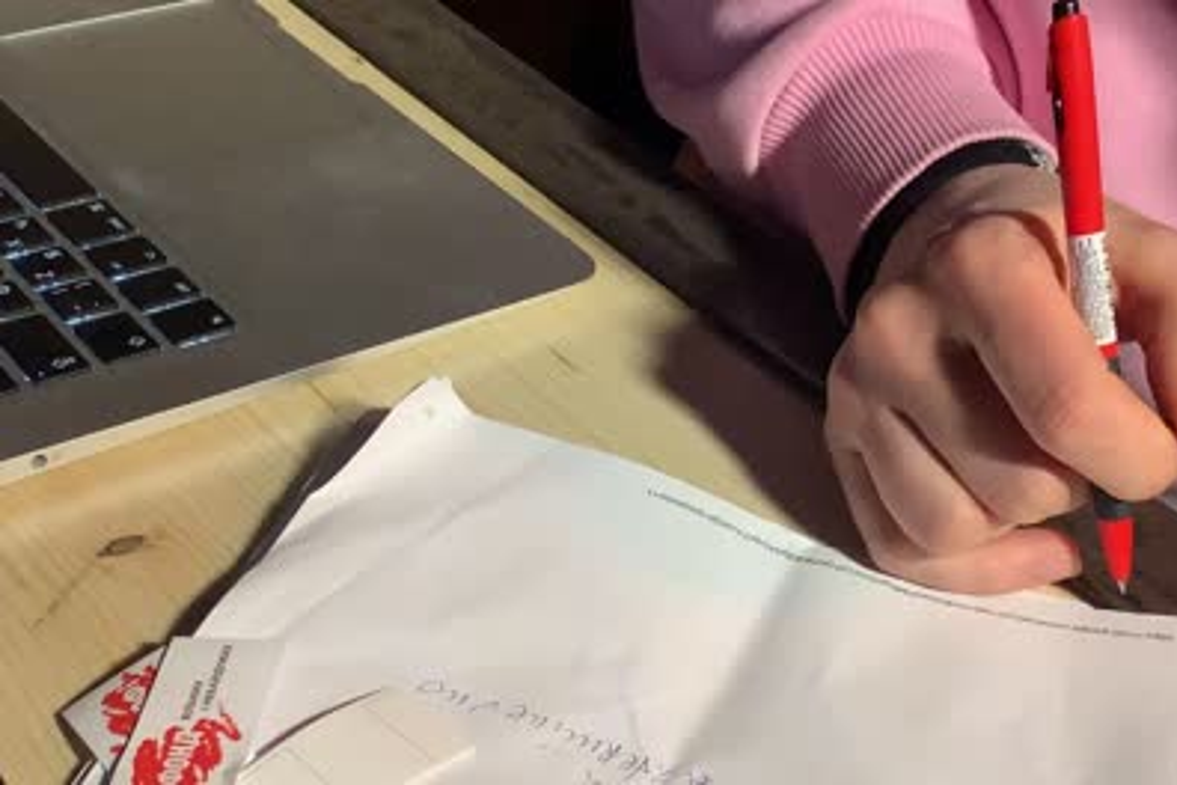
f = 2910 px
**Question:** What distance separates the keyboard key located at column 90, row 224 from the camera?
Options: 10.6 inches | 22.7 inches
**Answer:** 22.7 inches

**Question:** Judge whether the spot at column 313, row 664 lies more than 8.2 inches away from the camera.
Options: Yes | No
**Answer:** Yes

**Question:** Is the spot at column 480, row 631 nearer than 9.3 inches to the camera or not?
Options: Yes | No
**Answer:** No

**Question:** What is the distance between the camera and the spot at column 655, row 438?
Options: 46.7 inches | 98.2 inches | 22.2 inches | 10.5 inches
**Answer:** 22.2 inches

**Question:** Depth estimate for the spot at column 138, row 420, please.
Options: 21.2 inches | 11.5 inches
**Answer:** 21.2 inches

**Question:** Distance from the keyboard key located at column 90, row 224 to the spot at column 138, row 420?
Options: 1.1 inches | 2.2 inches
**Answer:** 2.2 inches

**Question:** How far apart are the spot at column 313, row 664 and the spot at column 655, row 438 in real space, point to point?
Options: 6.6 inches | 3.8 inches
**Answer:** 3.8 inches

